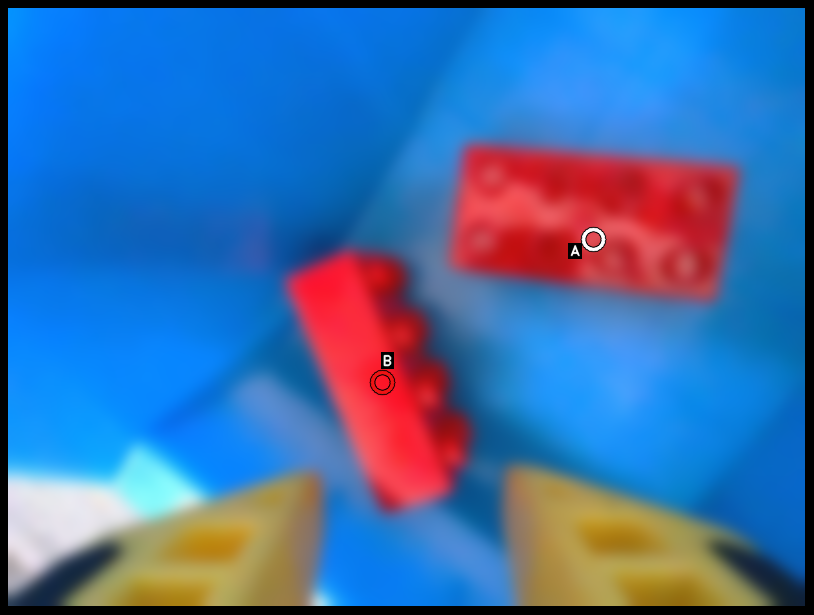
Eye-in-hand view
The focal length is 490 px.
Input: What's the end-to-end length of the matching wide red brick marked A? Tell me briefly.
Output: I'd guess 63 mm.
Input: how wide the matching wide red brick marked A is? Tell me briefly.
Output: Maybe 31 mm.
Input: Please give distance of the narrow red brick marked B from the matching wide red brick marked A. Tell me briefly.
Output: Somewhere around 62 mm.
